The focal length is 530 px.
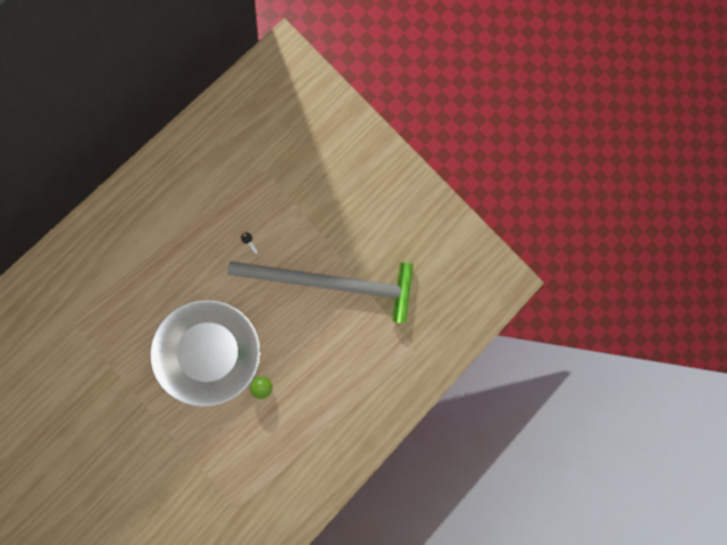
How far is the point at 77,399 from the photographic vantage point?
2.971 ft

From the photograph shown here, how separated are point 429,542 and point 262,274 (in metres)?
0.65

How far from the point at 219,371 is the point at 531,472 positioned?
0.61 meters

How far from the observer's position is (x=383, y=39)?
178.8cm

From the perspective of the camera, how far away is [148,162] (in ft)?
3.09

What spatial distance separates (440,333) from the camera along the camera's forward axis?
3.305ft

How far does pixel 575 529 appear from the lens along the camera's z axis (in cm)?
81.2

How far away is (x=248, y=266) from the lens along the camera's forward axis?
0.94 meters

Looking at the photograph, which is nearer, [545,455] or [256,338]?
[256,338]

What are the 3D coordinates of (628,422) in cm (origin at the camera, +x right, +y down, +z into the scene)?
(45.0, 25.5, 90.3)

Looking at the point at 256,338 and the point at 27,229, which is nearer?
the point at 256,338

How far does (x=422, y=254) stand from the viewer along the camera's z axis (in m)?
1.01

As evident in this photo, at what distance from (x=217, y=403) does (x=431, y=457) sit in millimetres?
685

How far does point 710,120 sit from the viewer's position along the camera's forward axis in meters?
1.96

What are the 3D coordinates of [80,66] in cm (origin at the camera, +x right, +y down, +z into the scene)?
(-42.1, -30.6, 79.1)

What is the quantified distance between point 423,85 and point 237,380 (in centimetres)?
126.8

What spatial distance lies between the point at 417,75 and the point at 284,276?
1.14 m

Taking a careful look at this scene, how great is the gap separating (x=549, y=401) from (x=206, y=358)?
72.2 centimetres

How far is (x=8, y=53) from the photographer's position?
66.3cm

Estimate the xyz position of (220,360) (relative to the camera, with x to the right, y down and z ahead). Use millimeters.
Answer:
(-252, 155, 940)
